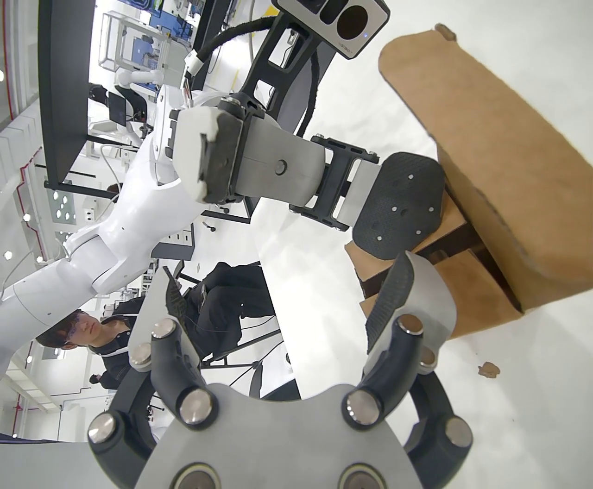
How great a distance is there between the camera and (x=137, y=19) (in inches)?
120.51

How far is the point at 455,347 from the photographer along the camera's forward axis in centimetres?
17.5

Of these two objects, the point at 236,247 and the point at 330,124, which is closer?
the point at 330,124

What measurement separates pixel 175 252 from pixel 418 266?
2920 mm

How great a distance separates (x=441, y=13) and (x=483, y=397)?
358 mm

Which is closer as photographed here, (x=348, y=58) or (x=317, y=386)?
(x=348, y=58)

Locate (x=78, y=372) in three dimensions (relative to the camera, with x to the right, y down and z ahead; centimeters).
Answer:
(-384.9, 236.4, 383.2)

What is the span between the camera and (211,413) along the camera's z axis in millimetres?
57

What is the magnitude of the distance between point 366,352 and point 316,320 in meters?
0.083

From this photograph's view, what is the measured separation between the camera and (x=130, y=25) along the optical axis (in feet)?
10.017

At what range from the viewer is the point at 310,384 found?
0.304 metres

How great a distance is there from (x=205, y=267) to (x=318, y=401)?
8.208ft

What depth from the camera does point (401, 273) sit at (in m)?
0.082

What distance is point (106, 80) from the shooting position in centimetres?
333.3

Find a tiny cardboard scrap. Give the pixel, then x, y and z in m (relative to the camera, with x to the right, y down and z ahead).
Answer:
(489, 369), at (0.148, 0.094, 0.154)

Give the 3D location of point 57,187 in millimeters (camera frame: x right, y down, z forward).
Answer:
(-681, -161, 616)

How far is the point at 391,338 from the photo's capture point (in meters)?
0.066

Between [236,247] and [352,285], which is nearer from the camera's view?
[352,285]

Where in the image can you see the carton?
(486, 184)
